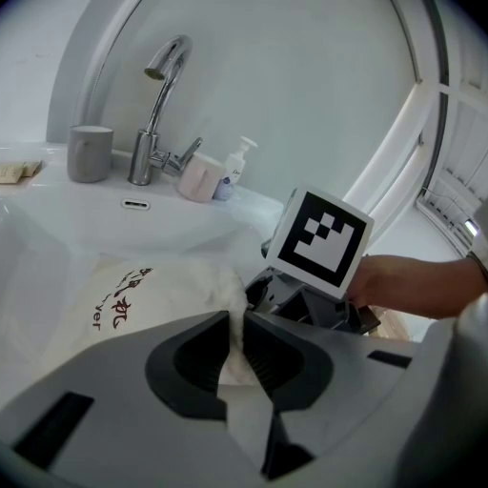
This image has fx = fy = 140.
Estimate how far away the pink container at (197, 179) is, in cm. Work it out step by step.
Physical size ≈ 9.5 cm
Opposite edges: (189, 199), (211, 158)
Size in pixels = sqrt((211 - 189)^2 + (199 - 158)^2) = 47 px
Depth = focal length * physical size / size in pixels = 140 * 9.5 / 47 = 28.3 cm
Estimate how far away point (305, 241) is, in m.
0.09
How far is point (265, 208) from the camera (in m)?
0.54
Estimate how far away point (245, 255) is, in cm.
39.2
